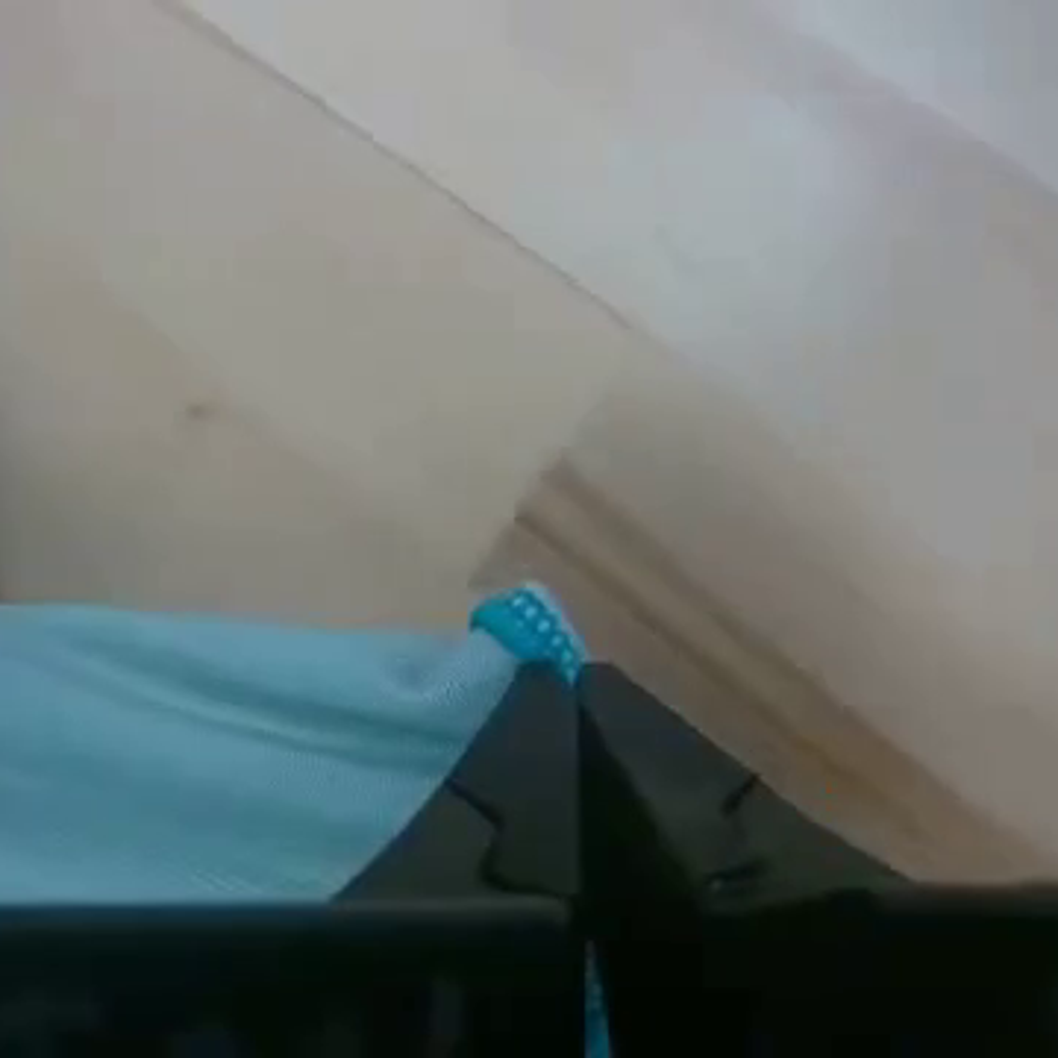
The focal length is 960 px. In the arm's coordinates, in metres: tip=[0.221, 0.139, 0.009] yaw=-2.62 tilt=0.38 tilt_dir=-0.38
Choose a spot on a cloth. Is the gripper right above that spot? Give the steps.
Cloth: at (145, 759)
Going straight down, the gripper lands at: (593, 651)
Error right in the image ≈ -0.067 m
Error up in the image ≈ -0.019 m
Image right, in the arm's axes = (cos(yaw), sin(yaw)) = (cos(-2.62), sin(-2.62)) = (-0.867, -0.498)
Image up, in the arm's axes = (-sin(yaw), cos(yaw)) = (0.498, -0.867)
Move = error right * image right + error up * image up = -0.067 * (-0.867, -0.498) + (-0.019) * (0.498, -0.867) = (0.049, 0.050) m
Goal = tip + move = (0.221, 0.139) + (0.049, 0.050) = (0.270, 0.189) m
Distance to move = sqrt(0.049^2 + 0.050^2) = 0.070 m
Lined up (within 0.02 m)? 0.070 >= 0.02, so no
